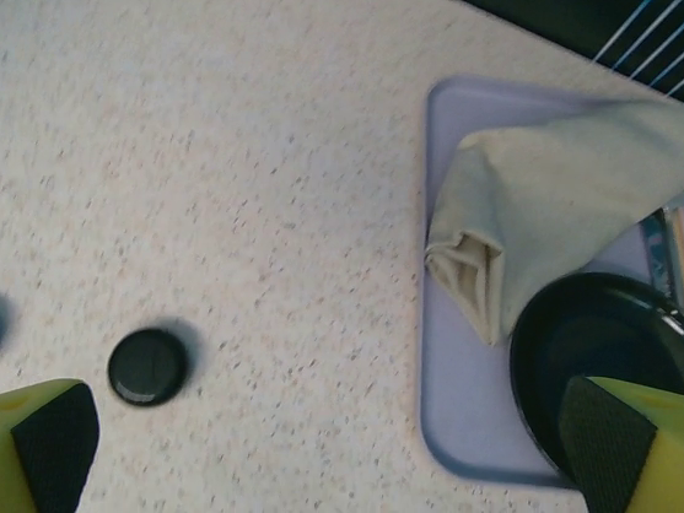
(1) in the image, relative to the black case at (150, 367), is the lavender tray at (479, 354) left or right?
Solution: right
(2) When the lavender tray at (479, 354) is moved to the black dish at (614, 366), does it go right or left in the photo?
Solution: right
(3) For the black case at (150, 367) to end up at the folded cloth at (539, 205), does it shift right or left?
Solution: right
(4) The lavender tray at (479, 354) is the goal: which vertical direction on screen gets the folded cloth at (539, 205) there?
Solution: down
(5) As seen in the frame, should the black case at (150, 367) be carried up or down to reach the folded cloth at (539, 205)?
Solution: up
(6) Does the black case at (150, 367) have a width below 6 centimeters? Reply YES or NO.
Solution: YES
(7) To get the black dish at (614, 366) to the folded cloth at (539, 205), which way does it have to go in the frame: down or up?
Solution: up
